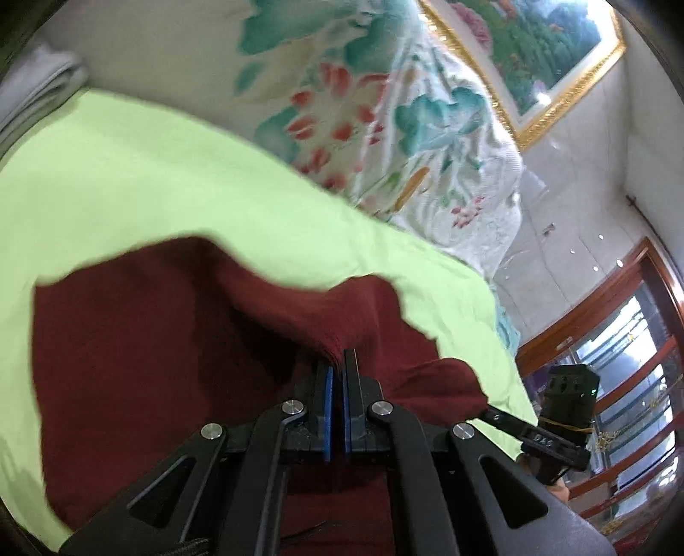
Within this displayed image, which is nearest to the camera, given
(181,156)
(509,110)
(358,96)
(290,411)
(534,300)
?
(290,411)

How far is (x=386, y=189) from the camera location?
475mm

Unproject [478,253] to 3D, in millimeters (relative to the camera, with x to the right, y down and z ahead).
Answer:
(472, -116, 781)

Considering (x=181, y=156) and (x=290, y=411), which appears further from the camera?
(x=181, y=156)

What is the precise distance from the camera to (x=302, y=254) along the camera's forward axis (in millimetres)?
320

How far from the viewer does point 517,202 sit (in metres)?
0.705

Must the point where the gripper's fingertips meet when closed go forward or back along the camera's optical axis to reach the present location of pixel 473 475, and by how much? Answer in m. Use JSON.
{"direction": "back", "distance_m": 0.085}

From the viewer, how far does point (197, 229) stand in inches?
8.96

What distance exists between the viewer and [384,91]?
1.024 feet

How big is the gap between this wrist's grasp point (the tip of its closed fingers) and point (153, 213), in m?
0.210

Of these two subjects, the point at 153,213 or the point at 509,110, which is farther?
the point at 509,110

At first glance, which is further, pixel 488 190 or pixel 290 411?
pixel 488 190

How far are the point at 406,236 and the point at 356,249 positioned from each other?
0.703 feet

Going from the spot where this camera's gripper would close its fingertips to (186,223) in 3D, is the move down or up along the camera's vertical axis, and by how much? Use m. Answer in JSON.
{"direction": "up", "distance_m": 0.097}

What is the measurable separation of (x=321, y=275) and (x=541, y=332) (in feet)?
6.801

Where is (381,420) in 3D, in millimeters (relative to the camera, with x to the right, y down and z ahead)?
(13, 38, 69)

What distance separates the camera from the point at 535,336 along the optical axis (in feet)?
5.340

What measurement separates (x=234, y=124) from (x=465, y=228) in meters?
0.634

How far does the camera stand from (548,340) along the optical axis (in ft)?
5.001

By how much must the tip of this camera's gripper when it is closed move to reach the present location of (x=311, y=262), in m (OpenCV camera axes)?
(-0.029, -0.067, 0.195)

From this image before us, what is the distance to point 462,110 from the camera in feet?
1.358

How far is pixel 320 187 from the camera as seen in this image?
0.437 meters

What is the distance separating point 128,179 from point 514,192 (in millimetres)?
925

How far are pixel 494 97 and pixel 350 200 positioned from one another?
1.827 ft

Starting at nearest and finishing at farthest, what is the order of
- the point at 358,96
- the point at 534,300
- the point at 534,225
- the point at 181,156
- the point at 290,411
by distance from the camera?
1. the point at 290,411
2. the point at 181,156
3. the point at 358,96
4. the point at 534,225
5. the point at 534,300

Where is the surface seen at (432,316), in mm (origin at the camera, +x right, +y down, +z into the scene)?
(177, 51, 460)

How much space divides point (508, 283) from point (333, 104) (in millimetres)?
1696
